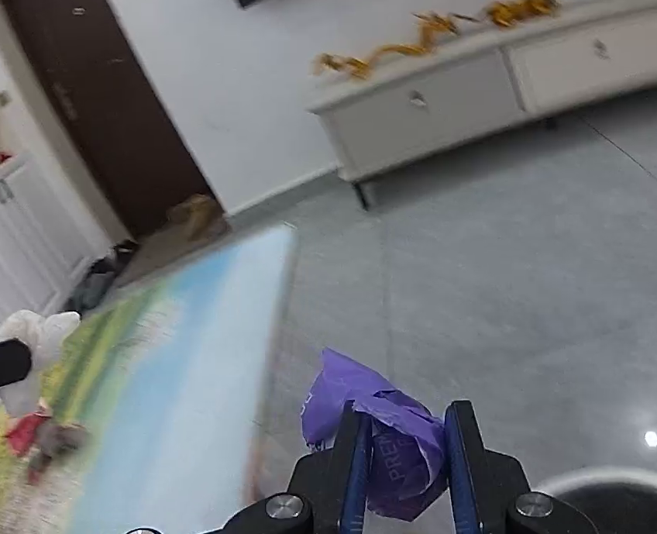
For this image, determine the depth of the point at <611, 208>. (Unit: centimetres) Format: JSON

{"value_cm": 104.7}

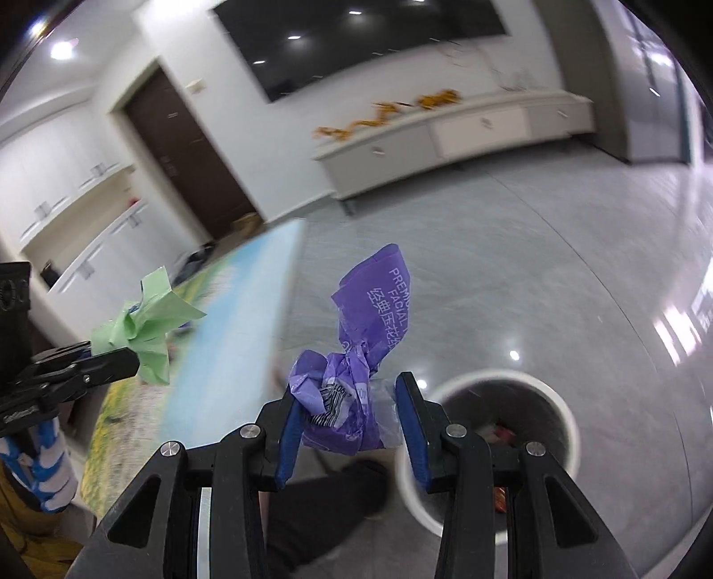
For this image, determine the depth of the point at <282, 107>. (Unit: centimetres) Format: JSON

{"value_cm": 129.1}

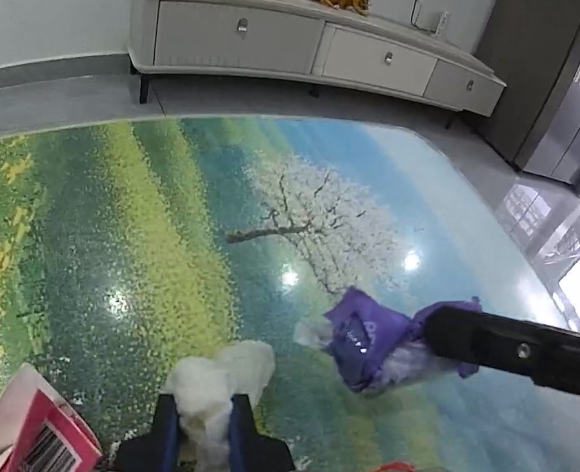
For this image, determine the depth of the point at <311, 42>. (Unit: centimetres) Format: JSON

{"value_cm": 133.4}

